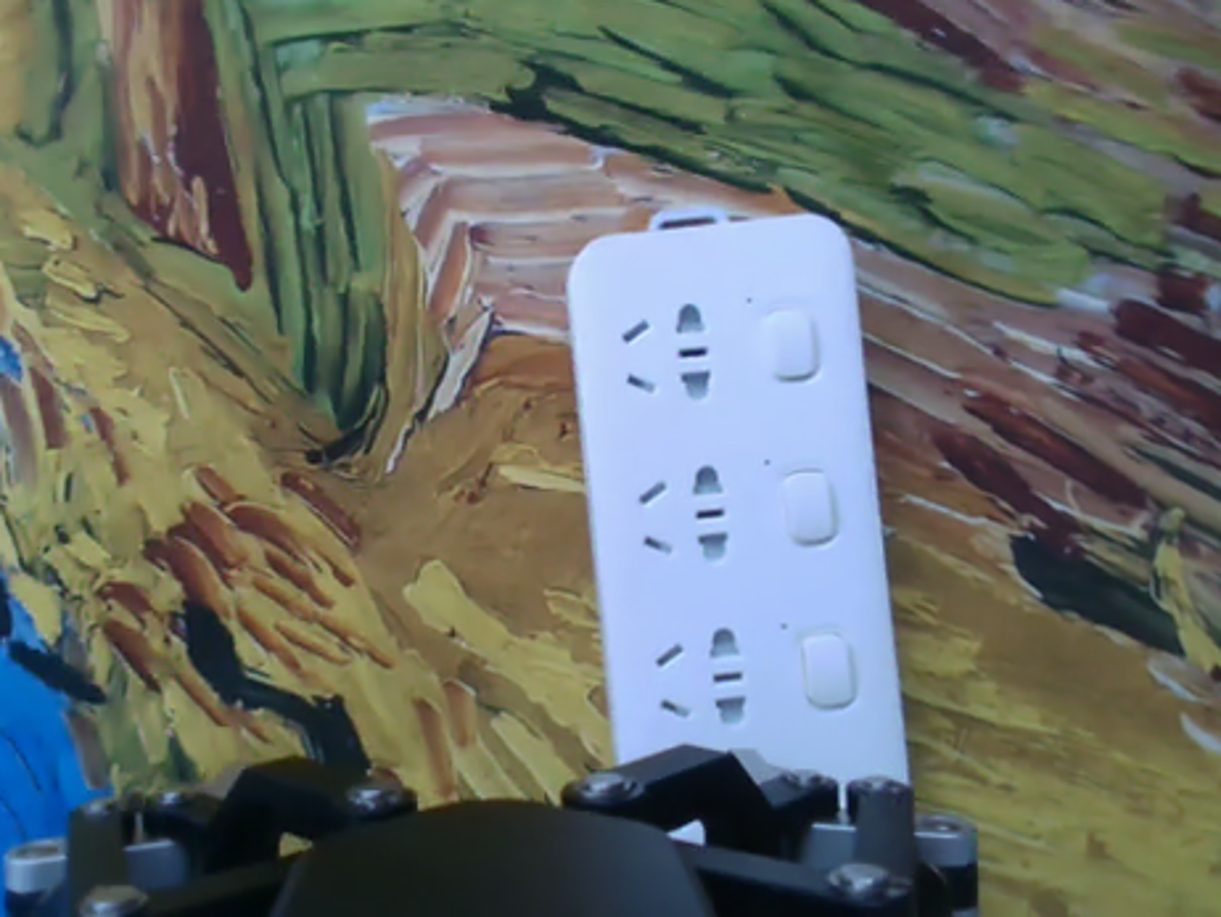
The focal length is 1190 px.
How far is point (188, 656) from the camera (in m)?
0.334
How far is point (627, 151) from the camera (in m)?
0.333
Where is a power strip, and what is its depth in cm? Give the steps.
Position in the image: (741, 495)
Edge pixels: (589, 526), (878, 495)
Apparent size = √((878 - 589)² + (526 - 495)²) = 291 px
Physical size ≈ 7.4 cm
Depth = focal length × physical size / apparent size = 1190 × 7.4 / 291 = 30.3 cm
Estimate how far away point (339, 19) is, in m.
0.333
